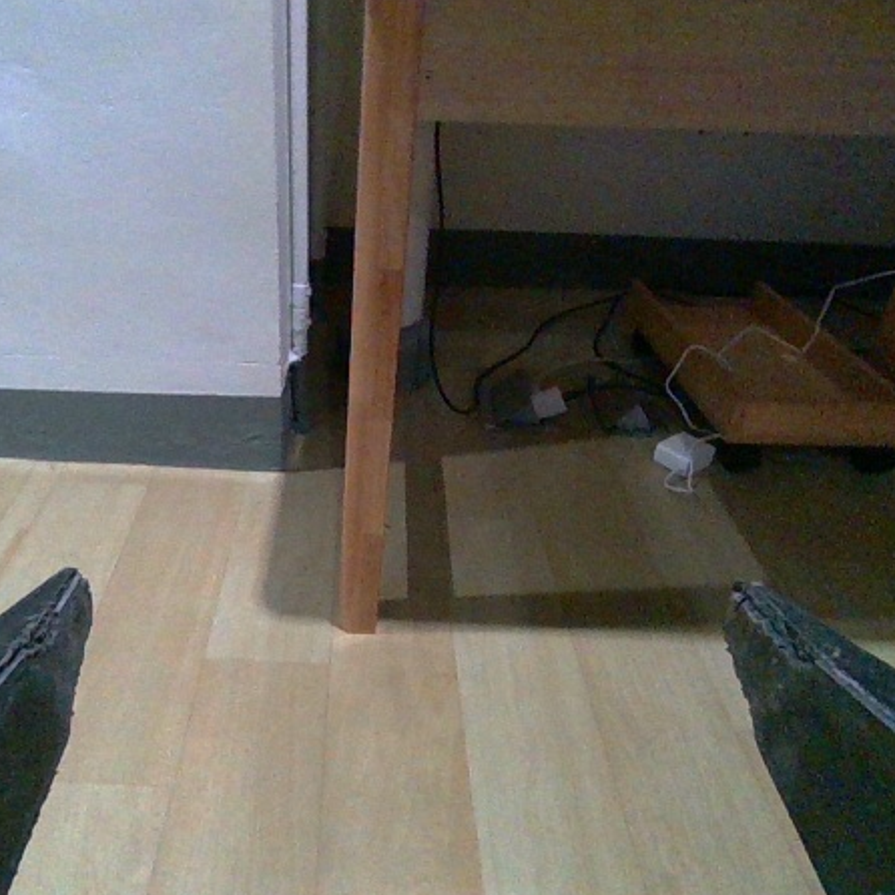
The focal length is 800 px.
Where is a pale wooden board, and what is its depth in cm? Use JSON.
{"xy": [574, 516], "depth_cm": 99.7}
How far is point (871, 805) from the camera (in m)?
0.077
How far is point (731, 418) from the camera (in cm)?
106.9
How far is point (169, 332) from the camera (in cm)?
98.0
